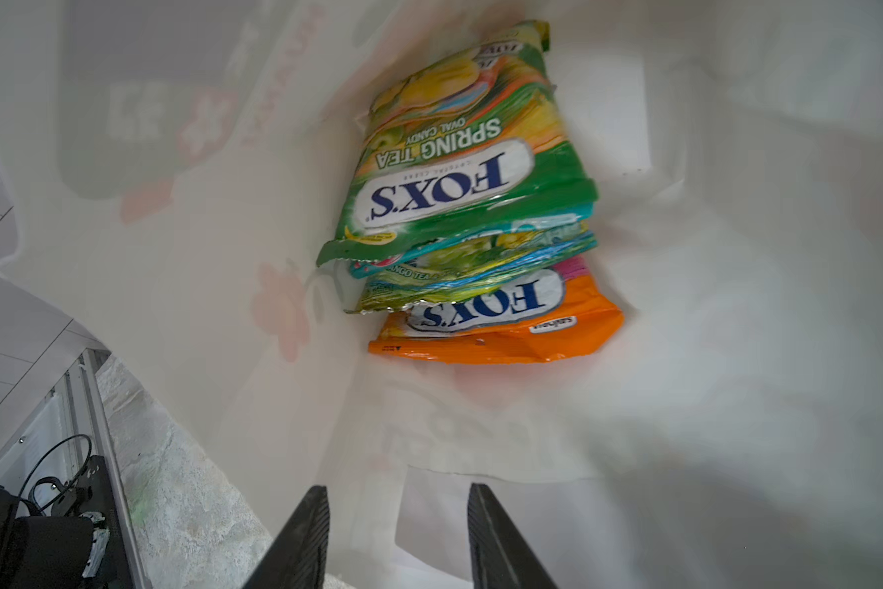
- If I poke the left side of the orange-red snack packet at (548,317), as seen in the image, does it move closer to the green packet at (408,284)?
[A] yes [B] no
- B
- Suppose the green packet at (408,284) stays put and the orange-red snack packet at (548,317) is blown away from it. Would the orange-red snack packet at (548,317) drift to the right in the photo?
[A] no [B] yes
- B
